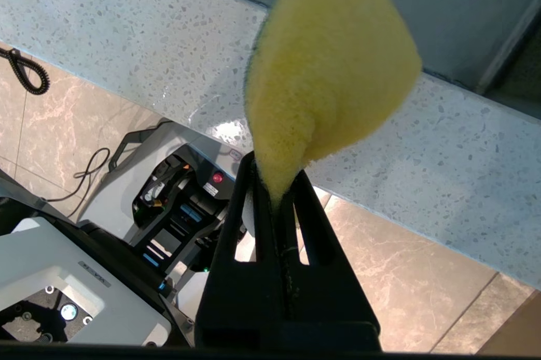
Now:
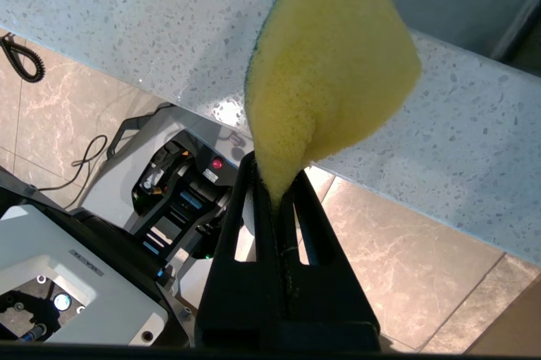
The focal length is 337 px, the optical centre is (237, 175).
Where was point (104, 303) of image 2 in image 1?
[111, 314]
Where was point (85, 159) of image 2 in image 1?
[87, 171]
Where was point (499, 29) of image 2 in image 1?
[486, 58]
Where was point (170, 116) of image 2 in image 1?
[172, 131]
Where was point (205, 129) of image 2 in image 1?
[206, 144]
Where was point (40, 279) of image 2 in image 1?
[48, 290]
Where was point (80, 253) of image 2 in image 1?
[89, 265]
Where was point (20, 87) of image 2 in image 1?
[24, 99]
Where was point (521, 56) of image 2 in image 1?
[506, 83]
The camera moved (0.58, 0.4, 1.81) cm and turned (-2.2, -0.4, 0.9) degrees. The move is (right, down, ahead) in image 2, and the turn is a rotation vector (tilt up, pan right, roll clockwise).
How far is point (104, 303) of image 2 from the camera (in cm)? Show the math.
Same point in image 1: (111, 314)
Lens distortion: small
With the camera's turn undone = (111, 314) rotated by (2.2, 0.4, -0.9) degrees = (118, 301)
Shift in x = 118 − 104 = 14 px
Pixels from centre = 118 − 237 = -119 px
Depth = (focal length × move right − pixels from centre × move ahead) ÷ shift = (337 × 0.58 − (-119) × 1.81) ÷ 14 = (195.46 − (-215.39)) ÷ 14 = 410.85 ÷ 14 = 29.3 cm
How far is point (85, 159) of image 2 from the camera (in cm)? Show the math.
Same point in image 1: (87, 171)
Lens distortion: small
With the camera's turn undone = (87, 171) rotated by (2.2, 0.4, -0.9) degrees = (90, 160)
Shift in x = 90 − 85 = 5 px, too small to triangulate
Depth ≈ 133.1 cm
